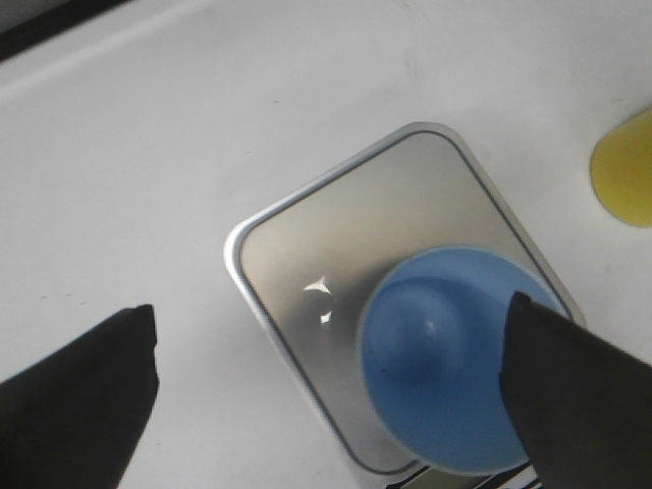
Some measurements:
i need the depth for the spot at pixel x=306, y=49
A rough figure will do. 0.30 metres
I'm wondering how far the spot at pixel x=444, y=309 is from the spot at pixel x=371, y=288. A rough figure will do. 0.04 metres
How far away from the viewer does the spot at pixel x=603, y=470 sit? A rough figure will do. 0.07 metres
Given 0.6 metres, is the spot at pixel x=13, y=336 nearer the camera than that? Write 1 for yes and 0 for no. 1
